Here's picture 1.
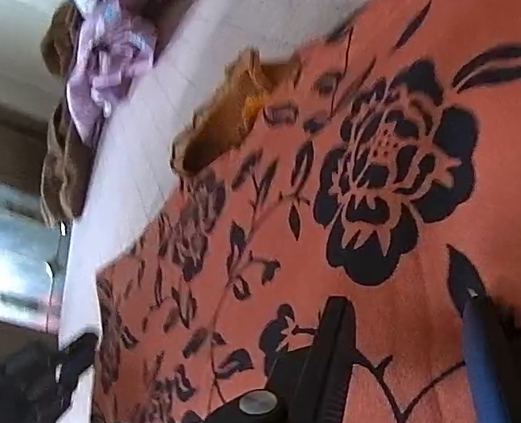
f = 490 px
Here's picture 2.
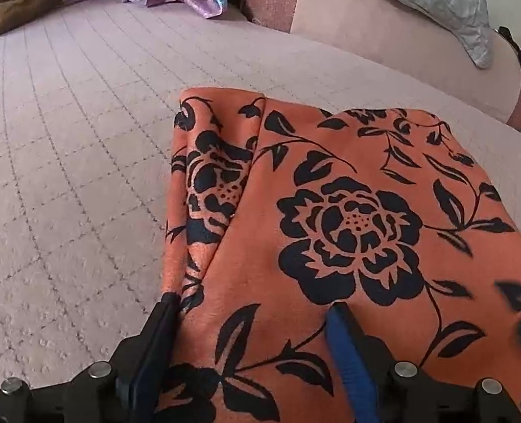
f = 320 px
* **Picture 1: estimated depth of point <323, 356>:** 10cm
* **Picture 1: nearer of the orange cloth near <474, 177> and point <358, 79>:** the orange cloth near <474, 177>
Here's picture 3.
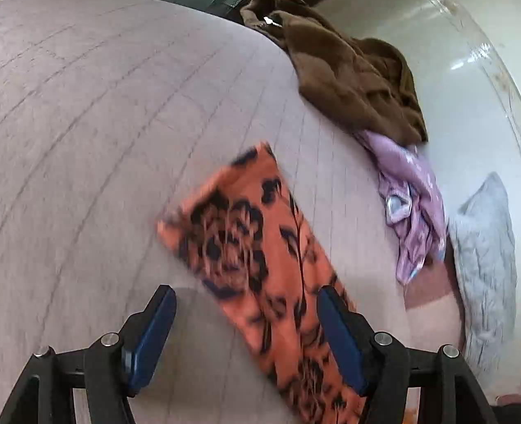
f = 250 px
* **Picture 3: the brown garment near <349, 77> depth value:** 33cm
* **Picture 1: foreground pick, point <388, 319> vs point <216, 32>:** point <388, 319>
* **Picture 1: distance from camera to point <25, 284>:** 120cm
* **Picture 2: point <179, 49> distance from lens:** 35cm
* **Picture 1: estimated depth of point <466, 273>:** 12cm
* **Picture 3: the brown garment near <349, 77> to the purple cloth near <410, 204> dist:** 23cm
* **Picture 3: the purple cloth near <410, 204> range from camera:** 37cm
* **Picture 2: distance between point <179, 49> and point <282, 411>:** 39cm
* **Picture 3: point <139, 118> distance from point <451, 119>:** 84cm
